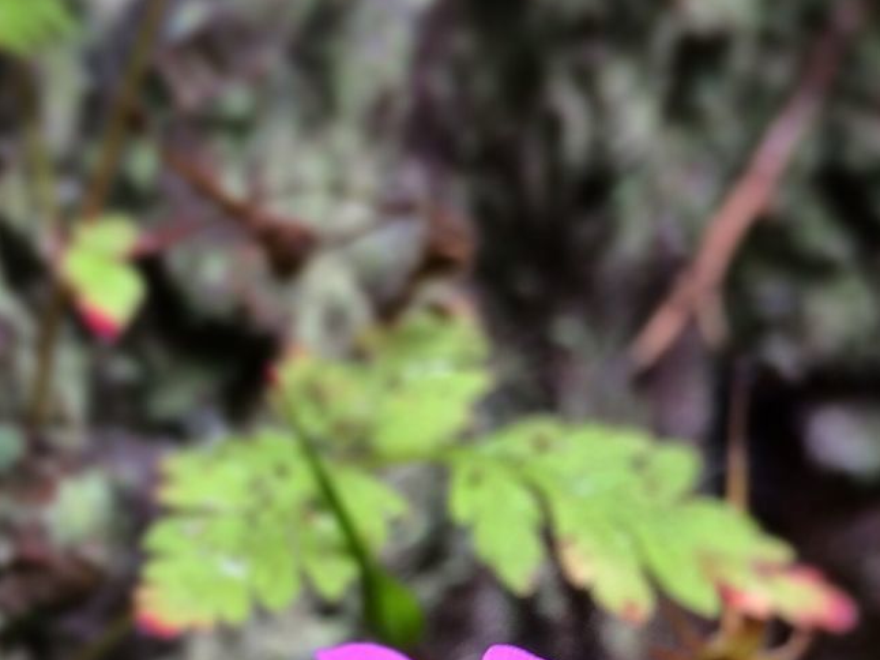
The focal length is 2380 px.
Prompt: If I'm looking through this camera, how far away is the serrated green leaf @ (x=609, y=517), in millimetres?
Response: around 123 mm

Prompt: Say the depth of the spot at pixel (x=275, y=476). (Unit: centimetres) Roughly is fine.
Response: around 13 cm

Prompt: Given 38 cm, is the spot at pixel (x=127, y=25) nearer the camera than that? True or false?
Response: true

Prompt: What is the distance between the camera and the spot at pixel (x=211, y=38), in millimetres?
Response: around 158 mm

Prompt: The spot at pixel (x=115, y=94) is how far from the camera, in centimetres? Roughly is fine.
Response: around 15 cm

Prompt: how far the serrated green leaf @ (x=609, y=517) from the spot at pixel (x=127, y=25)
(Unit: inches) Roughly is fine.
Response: around 2 in

